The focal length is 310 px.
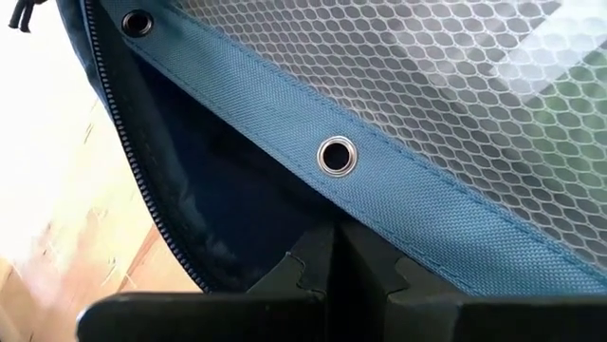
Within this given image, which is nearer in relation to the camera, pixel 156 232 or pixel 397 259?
pixel 397 259

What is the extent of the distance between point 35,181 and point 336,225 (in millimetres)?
207

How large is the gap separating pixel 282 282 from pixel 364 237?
3.2 centimetres

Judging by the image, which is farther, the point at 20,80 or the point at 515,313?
the point at 20,80

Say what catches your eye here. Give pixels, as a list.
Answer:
- metal eyelet (336, 156)

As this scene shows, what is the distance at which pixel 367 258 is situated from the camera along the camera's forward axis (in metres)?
0.07

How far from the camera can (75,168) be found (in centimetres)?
17.9

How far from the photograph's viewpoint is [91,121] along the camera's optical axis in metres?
0.17

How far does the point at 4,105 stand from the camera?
0.669 feet

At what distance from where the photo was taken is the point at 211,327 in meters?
0.03

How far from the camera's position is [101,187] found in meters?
0.17

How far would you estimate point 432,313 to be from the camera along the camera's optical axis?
0.142 feet

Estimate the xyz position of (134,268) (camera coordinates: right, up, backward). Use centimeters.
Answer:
(-9.2, -5.0, -16.3)

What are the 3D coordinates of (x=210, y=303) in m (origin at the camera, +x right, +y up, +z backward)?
(-0.010, -0.014, -0.033)

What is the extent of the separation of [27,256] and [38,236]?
1.8 centimetres

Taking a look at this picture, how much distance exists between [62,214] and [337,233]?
18.3 cm

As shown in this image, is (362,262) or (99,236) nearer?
(362,262)

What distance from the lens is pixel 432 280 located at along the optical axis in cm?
6.1
